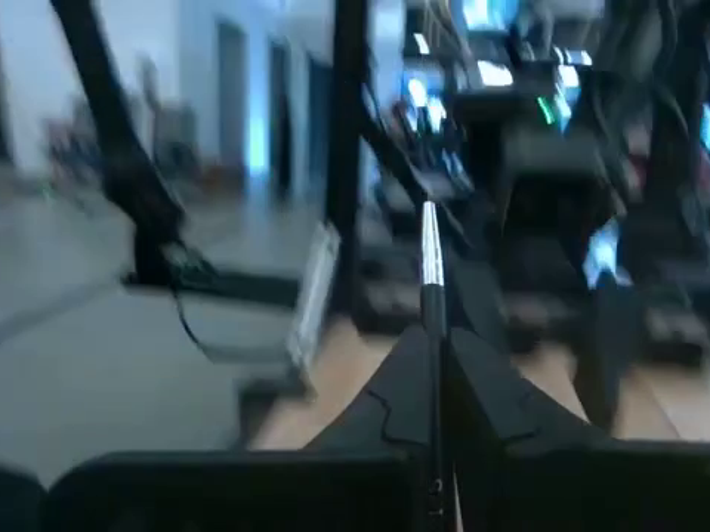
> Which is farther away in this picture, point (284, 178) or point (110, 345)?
point (284, 178)
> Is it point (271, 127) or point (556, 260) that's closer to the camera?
point (556, 260)
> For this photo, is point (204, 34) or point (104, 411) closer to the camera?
point (104, 411)
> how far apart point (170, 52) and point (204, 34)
0.34 m
